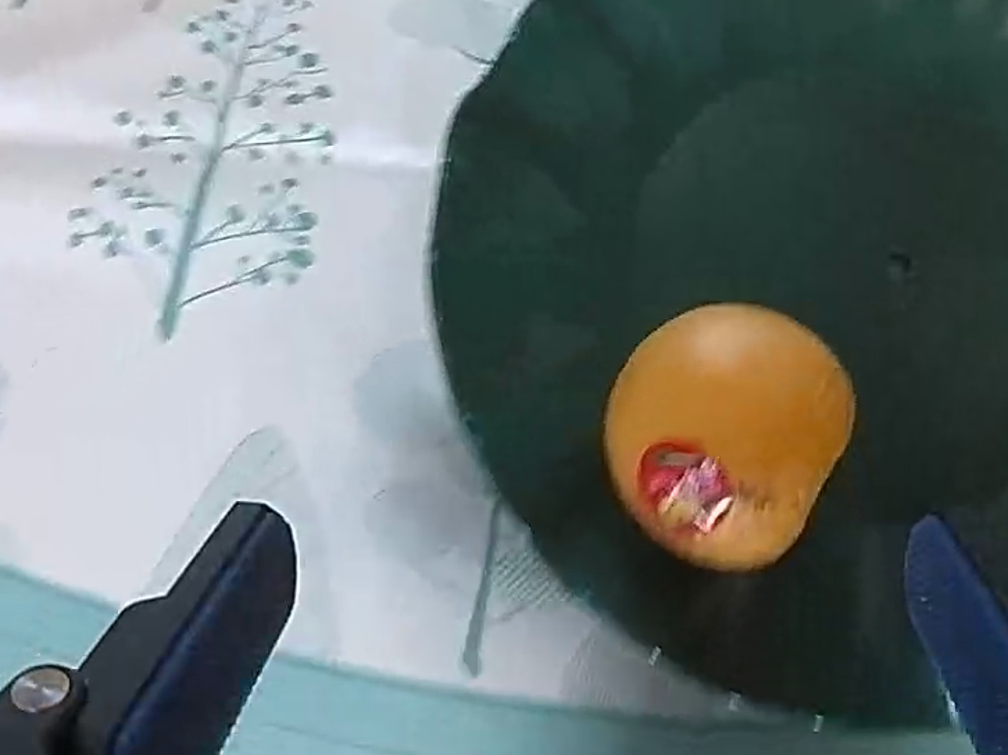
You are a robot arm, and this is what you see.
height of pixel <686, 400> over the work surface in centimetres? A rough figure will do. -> 5 cm.
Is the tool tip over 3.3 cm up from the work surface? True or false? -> True.
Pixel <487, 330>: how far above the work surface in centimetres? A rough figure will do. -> 2 cm.
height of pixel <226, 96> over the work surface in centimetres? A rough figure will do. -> 0 cm.
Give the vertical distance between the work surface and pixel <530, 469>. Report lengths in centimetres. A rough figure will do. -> 2 cm.
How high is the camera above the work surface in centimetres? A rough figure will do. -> 21 cm.
